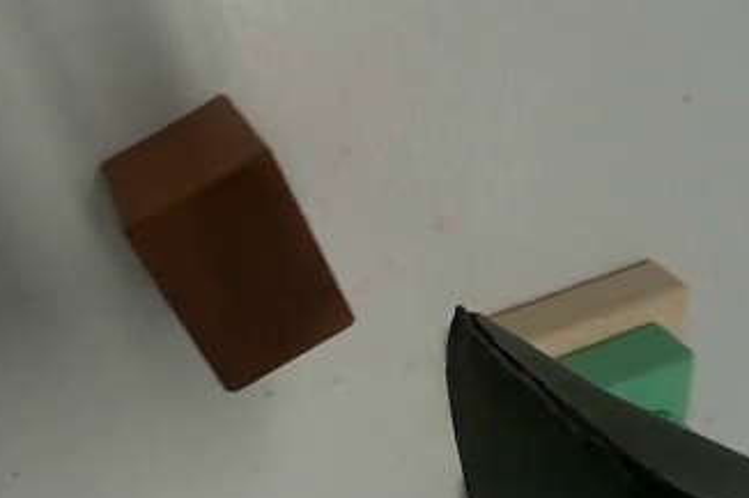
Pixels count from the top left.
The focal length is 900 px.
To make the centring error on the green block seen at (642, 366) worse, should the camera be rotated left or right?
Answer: left
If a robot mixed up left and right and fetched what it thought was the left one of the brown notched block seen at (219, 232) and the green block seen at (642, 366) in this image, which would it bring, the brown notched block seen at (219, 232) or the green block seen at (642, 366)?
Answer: the green block
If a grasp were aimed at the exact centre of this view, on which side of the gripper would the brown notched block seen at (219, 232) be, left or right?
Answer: left
